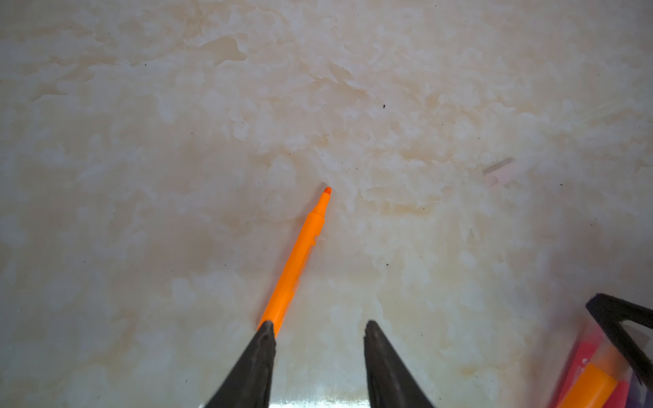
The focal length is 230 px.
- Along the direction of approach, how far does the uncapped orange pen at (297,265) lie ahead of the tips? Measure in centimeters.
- 7.8 cm more.
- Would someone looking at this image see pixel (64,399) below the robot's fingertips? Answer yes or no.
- Yes.
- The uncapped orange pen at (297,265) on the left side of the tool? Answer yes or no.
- yes
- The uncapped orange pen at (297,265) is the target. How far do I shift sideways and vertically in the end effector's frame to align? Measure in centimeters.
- The gripper should go 1.4 cm to the left and 3.2 cm down.
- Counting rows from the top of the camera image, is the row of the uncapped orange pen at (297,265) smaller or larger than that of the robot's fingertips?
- The row number is smaller for the uncapped orange pen at (297,265).
